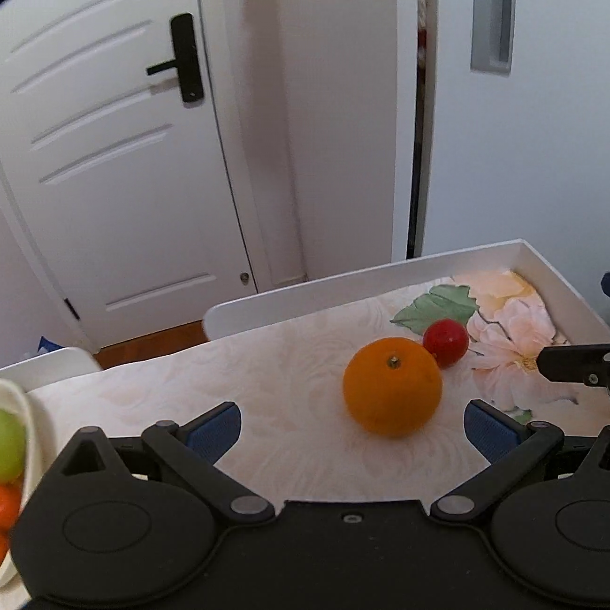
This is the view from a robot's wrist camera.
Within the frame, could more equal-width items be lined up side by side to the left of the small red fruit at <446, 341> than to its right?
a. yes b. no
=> a
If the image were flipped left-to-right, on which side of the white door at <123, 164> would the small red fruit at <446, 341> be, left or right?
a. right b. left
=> b
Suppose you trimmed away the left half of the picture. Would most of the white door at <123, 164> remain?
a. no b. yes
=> a
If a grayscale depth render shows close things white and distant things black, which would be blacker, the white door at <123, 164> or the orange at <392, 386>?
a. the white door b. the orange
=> a
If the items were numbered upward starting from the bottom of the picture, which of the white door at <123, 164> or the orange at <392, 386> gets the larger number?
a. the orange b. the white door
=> b
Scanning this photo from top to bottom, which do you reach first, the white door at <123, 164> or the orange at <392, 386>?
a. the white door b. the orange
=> a
